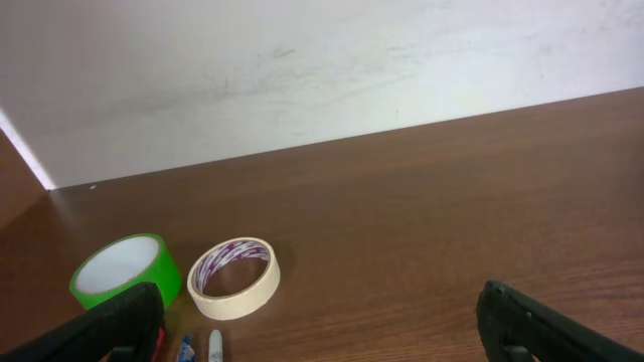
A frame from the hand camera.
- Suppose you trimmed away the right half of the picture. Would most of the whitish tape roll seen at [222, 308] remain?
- yes
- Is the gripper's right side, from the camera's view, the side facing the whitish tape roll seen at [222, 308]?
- no
